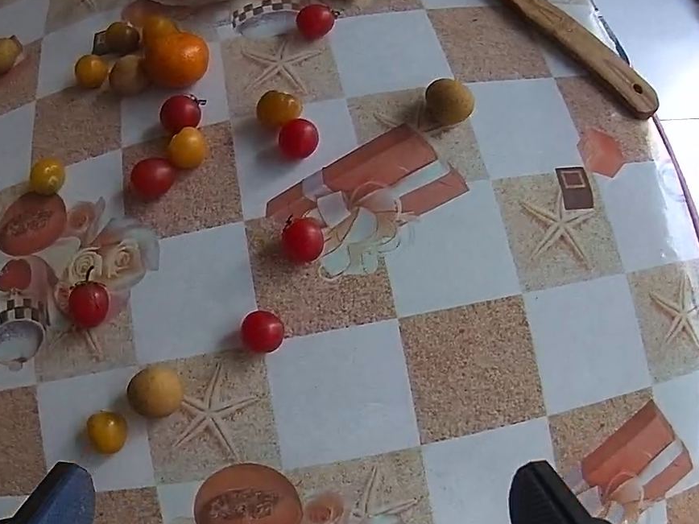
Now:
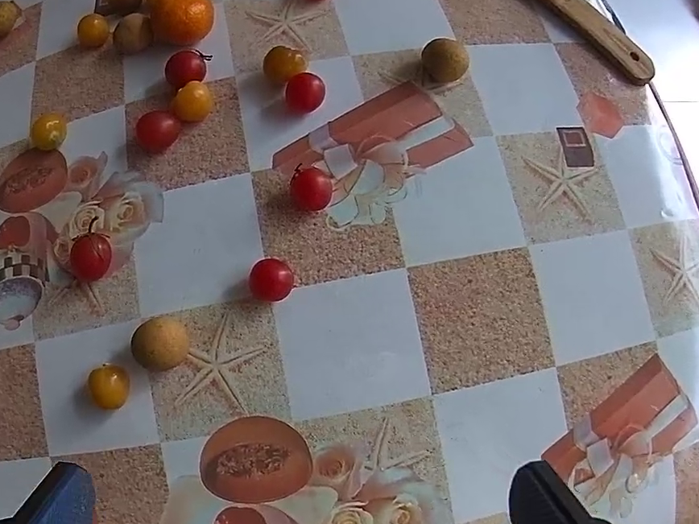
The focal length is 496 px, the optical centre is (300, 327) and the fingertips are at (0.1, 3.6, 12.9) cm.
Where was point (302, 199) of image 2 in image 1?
[294, 250]
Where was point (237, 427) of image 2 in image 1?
[229, 473]
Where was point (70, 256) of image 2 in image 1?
[69, 302]
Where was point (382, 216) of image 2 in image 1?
[374, 266]
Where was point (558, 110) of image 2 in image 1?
[557, 150]
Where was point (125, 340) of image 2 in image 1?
[122, 386]
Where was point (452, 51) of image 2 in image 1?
[456, 91]
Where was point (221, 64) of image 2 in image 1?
[215, 108]
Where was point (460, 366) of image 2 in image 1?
[449, 416]
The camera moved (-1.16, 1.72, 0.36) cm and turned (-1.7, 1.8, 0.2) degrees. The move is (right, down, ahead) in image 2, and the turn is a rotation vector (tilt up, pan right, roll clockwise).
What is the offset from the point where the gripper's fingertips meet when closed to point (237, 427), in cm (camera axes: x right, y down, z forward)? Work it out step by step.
Match in image 1: (229, 473)
Lens distortion: too large to triangulate
Depth by eye ~ 22.8 cm
Right of the camera = (x - centre x) * depth / focal length = (237 - 300) * 22.8 / 496 = -2.9 cm
Down from the camera = (y - centre y) * depth / focal length = (427 - 327) * 22.8 / 496 = 4.6 cm
From the fingertips = (right, down, depth) - fingertips = (-2.9, 4.6, 22.8) - (0.1, 3.6, 12.9) = (-3.0, 1.0, 9.9) cm
Is that point where the fingertips would close? no
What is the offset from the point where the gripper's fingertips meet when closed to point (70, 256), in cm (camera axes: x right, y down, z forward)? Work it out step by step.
Match in image 1: (69, 302)
Lens distortion: too large to triangulate
Depth by eye ~ 22.9 cm
Right of the camera ~ -11.6 cm
Down from the camera ~ -3.6 cm
From the fingertips = (right, down, depth) - fingertips = (-11.6, -3.6, 22.9) - (0.1, 3.6, 12.9) = (-11.7, -7.2, 10.0) cm
Is that point where the fingertips would close? no
